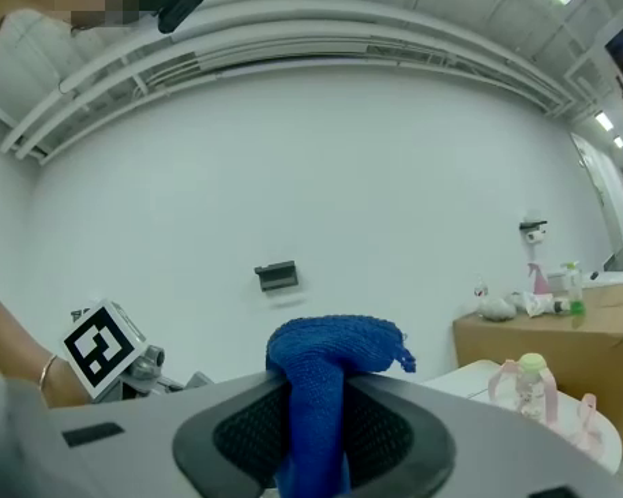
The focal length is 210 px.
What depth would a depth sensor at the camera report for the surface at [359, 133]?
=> It's 46.4 inches away.
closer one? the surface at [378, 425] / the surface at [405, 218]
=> The surface at [378, 425] is the nearer one.
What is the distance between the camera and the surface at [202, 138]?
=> Estimated at 44.8 inches.
